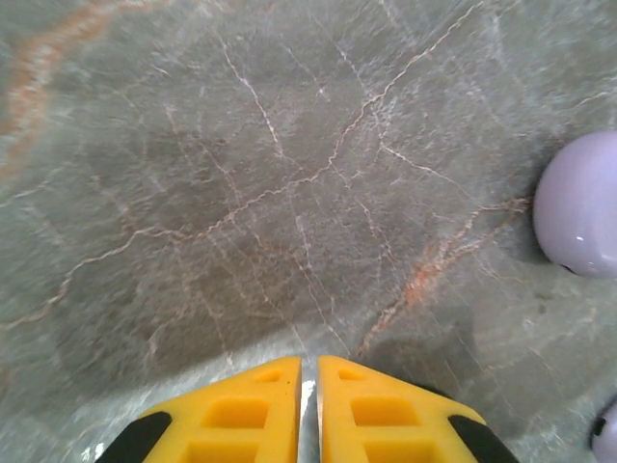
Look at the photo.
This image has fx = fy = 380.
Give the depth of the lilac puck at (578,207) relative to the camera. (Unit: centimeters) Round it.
~11 cm
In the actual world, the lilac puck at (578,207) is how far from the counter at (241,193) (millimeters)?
~102 mm
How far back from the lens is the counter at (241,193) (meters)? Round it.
~0.10 m
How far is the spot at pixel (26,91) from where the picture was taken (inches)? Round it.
~3 in
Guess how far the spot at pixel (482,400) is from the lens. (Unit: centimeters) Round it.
~14 cm
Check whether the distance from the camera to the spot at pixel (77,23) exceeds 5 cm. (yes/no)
yes
